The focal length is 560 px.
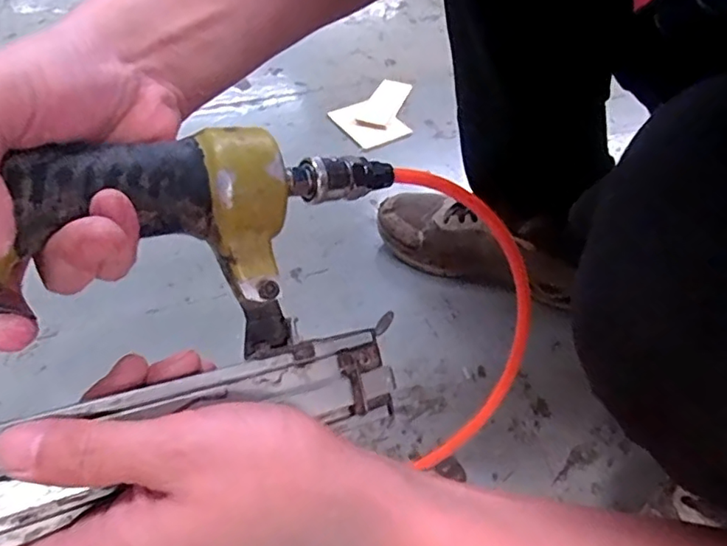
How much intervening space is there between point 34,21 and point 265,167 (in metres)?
1.307

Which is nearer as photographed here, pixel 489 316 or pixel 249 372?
pixel 249 372

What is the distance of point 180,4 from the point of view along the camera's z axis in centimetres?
25.9

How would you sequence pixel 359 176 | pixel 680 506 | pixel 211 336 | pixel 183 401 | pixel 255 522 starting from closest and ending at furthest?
pixel 255 522, pixel 183 401, pixel 359 176, pixel 680 506, pixel 211 336

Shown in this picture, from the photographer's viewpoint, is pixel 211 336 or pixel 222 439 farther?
pixel 211 336

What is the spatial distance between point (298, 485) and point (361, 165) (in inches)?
6.09

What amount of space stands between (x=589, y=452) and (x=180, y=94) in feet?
1.587

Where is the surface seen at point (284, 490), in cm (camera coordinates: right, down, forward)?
(-2.7, 7.4, 19.3)

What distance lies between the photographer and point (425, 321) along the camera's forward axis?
2.117ft

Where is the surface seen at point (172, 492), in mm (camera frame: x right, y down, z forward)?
(-63, 72, 185)

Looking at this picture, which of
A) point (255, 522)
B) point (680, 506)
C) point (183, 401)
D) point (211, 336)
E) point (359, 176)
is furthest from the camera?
point (211, 336)

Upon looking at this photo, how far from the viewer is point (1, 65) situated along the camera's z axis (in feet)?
0.638

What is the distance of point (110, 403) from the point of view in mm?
213

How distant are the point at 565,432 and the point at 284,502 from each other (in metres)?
0.431

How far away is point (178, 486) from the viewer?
18.5 cm

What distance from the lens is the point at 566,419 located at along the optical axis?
22.20 inches

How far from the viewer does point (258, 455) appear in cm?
19.2

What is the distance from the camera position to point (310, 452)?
0.201 meters

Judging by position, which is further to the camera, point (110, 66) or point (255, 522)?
point (110, 66)

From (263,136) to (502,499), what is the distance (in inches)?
7.20

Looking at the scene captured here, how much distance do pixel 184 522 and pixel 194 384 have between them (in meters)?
0.061

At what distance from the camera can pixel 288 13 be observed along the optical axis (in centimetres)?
30.3

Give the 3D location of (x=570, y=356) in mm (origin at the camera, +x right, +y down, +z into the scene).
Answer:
(221, 89, 604)
